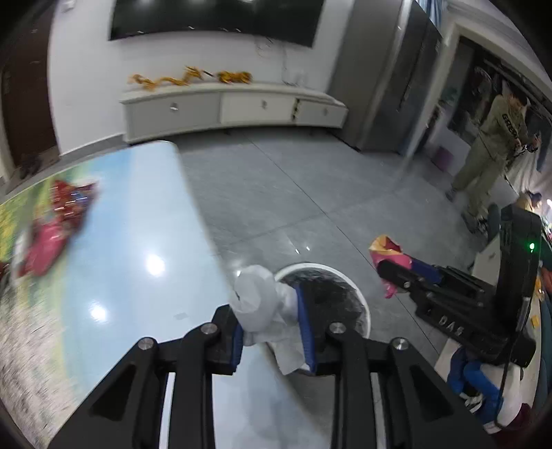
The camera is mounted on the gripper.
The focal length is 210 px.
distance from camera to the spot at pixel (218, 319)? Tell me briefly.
3.4 in, roughly.
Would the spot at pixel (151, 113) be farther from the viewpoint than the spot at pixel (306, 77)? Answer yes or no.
no
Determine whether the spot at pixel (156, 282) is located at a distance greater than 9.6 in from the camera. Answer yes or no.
no
